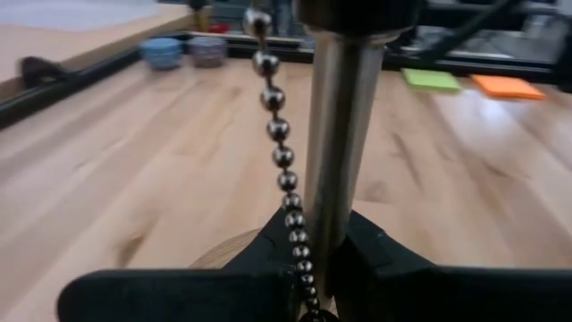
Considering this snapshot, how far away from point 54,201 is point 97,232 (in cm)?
5.1

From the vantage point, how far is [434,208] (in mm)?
218

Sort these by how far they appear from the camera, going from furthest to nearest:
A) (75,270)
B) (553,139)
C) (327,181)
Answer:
(553,139) → (75,270) → (327,181)

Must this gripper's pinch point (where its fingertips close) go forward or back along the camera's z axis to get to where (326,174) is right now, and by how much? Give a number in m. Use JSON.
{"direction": "back", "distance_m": 0.046}

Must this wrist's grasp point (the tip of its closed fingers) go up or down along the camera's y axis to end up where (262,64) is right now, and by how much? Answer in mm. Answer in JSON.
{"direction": "up", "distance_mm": 40}

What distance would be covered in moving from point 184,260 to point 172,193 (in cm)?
6.2

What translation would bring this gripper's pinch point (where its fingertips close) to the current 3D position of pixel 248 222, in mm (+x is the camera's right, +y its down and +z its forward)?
(-38, 22, 92)

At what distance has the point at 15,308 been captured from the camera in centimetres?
15.1

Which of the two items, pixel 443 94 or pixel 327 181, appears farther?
pixel 443 94

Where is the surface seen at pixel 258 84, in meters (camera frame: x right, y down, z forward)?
(-0.040, -0.104, 0.385)

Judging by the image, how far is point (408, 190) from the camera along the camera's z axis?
23.3 centimetres

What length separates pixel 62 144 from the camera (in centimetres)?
26.0

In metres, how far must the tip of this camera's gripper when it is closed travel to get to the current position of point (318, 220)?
0.04

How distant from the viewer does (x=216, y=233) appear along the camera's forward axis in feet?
0.63

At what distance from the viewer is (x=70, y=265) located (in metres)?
0.17

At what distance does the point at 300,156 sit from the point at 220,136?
8.1 cm

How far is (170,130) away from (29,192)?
118 millimetres

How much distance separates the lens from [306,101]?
1.171ft

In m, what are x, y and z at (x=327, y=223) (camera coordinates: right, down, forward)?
(0.009, 0.014, 0.069)

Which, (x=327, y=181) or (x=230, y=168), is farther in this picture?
(x=230, y=168)

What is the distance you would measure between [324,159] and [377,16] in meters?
0.03

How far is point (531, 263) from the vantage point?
182 millimetres

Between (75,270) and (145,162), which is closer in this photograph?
(75,270)

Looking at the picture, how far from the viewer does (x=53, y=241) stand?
181 millimetres

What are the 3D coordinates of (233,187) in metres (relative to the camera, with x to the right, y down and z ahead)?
(-0.043, 0.019, 0.227)

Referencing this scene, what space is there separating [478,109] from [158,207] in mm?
366

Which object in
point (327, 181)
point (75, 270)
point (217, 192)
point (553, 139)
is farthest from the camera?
point (553, 139)
